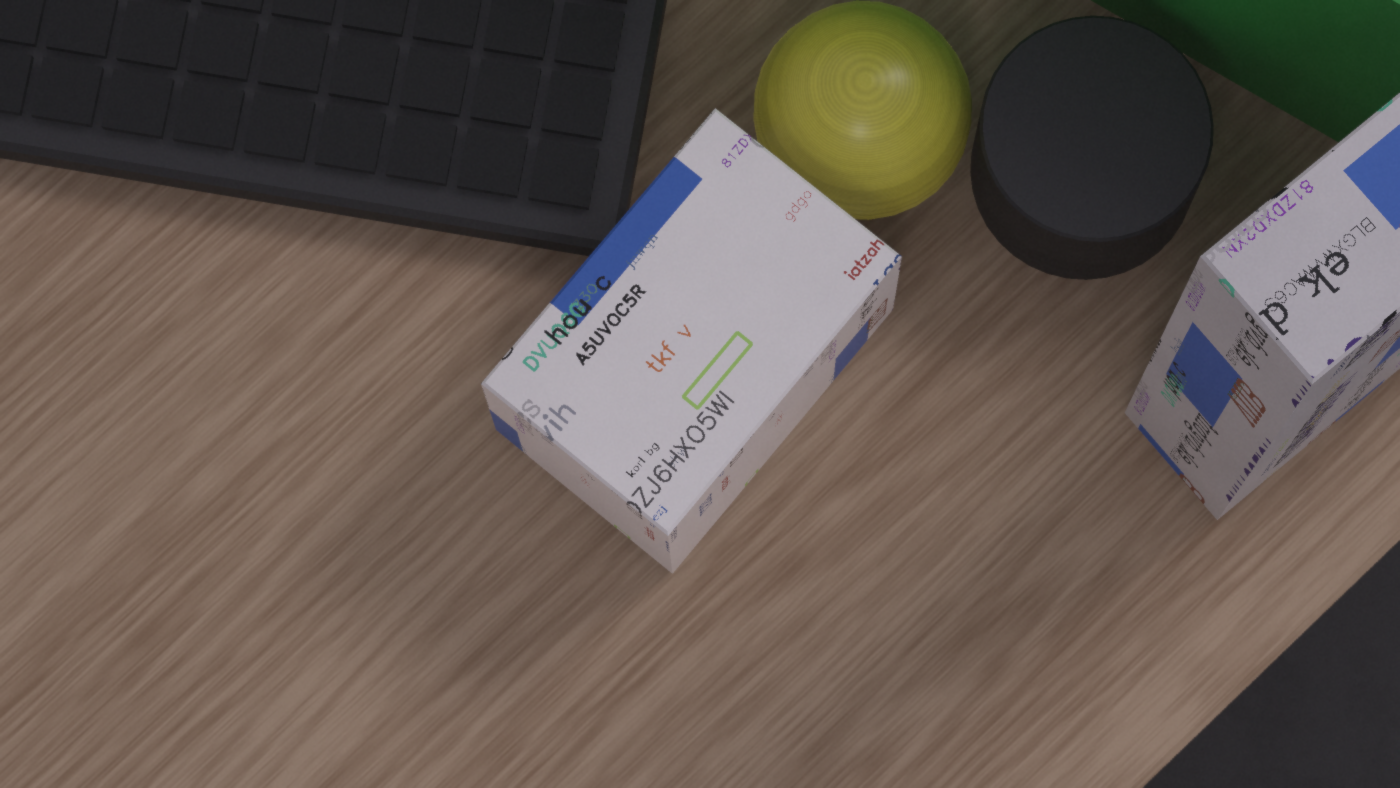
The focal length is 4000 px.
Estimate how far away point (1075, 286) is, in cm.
105.6
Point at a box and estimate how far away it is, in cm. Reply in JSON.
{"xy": [693, 340], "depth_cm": 99.0}
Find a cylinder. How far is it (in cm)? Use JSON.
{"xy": [1090, 147], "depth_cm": 101.7}
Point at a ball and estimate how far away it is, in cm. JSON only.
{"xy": [865, 106], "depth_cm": 100.8}
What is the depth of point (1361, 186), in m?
0.875
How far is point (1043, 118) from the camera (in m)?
1.019
